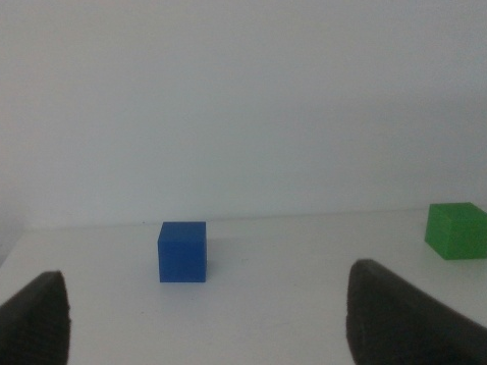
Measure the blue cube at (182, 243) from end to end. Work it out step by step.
Actual size ≈ 6.7 cm
Edges: (182, 222), (182, 281)
Size in the image = 281 − 222 = 59 px
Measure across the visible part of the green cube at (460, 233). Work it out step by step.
Actual size ≈ 6.8 cm
Edges: (460, 203), (460, 258)
Size in the image = 258 − 203 = 55 px
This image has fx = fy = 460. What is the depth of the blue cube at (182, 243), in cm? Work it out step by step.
Distance from the camera = focal length × actual size / size in the image = 460 × 6.7 / 59 = 52.2 cm
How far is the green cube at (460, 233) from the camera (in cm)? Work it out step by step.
Distance from the camera = focal length × actual size / size in the image = 460 × 6.8 / 55 = 56.9 cm
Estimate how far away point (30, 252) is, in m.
0.610
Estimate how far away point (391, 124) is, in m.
0.635
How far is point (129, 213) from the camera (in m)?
0.665
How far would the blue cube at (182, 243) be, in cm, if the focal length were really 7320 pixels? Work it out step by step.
Distance from the camera = focal length × actual size / size in the image = 7320 × 6.7 / 59 = 831.3 cm
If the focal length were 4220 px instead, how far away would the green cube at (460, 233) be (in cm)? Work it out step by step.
Distance from the camera = focal length × actual size / size in the image = 4220 × 6.8 / 55 = 521.7 cm
